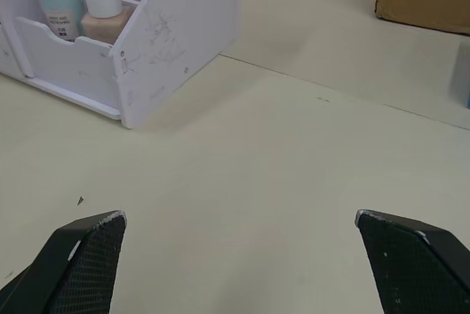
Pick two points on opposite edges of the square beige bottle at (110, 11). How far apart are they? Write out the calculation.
Actual size: about 3.1 cm
Endpoints: (88, 11), (132, 11)
Size in pixels = 132 - 88 = 44 px
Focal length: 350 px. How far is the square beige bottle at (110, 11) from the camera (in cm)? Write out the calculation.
Distance from the camera = focal length * actual size / size in pixels = 350 * 3.1 / 44 = 24.7 cm
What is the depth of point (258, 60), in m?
0.360
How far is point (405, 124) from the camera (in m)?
0.292
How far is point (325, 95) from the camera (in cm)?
31.9
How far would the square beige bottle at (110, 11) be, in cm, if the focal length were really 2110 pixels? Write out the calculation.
Distance from the camera = focal length * actual size / size in pixels = 2110 * 3.1 / 44 = 148.7 cm
